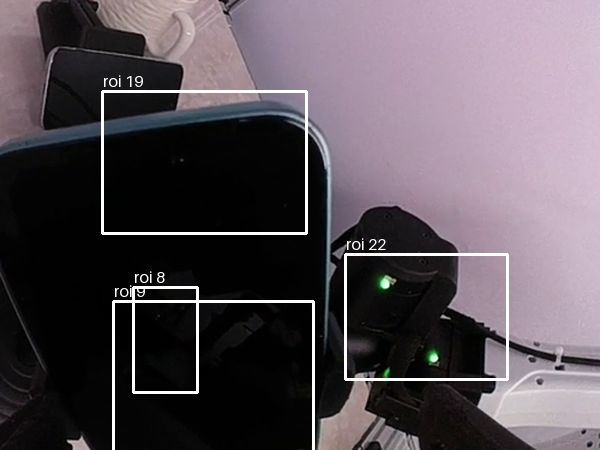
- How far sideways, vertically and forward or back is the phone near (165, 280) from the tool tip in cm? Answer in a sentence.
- The displacement from the fingertips to the phone near (165, 280) in the end-effector frame is 1.5 centimetres to the left, 3.9 centimetres up and 0.5 centimetres forward.
